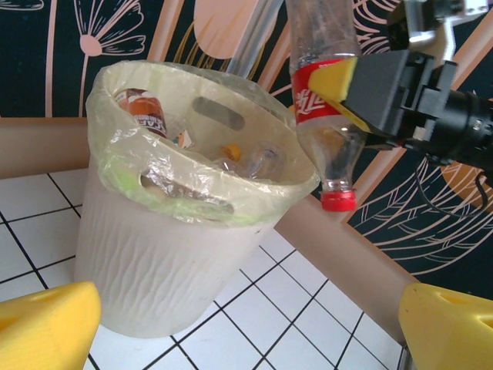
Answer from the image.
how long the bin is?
~14.8 inches
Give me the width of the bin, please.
~8.6 inches
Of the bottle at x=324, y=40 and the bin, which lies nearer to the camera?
The bottle
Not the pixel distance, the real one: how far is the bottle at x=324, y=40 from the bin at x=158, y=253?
~9.9 inches
